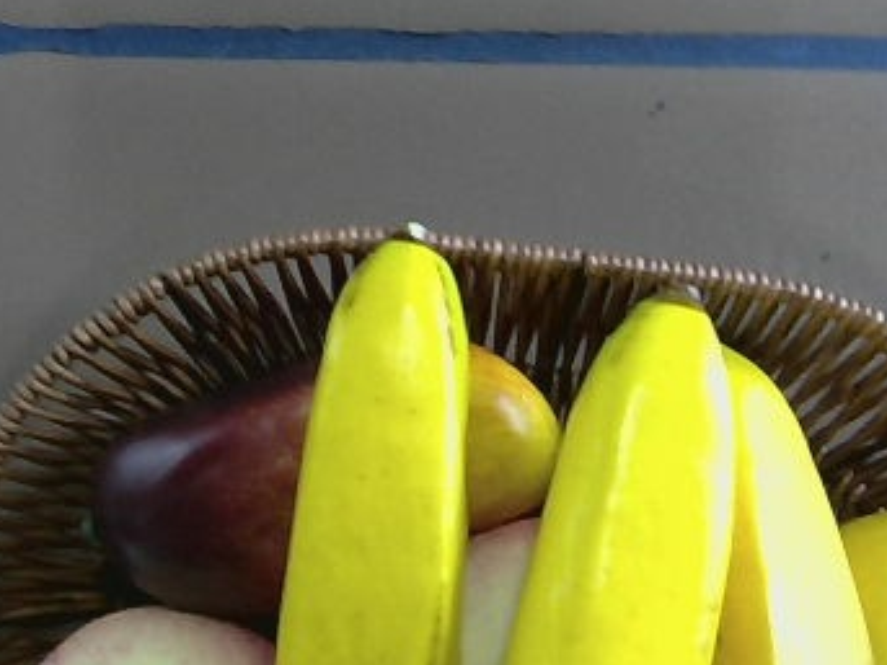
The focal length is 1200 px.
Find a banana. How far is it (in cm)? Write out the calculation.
Pixel: (381, 526)
Endpoints: (288, 553), (461, 566)
Size in the image = √((461 − 288)² + (566 − 553)²) = 173 px
Physical size ≈ 3.7 cm
Distance = focal length × physical size ÷ size in the image = 1200 × 3.7 ÷ 173 = 25.7 cm
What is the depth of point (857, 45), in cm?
35.0
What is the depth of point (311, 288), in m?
0.322
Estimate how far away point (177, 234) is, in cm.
36.0
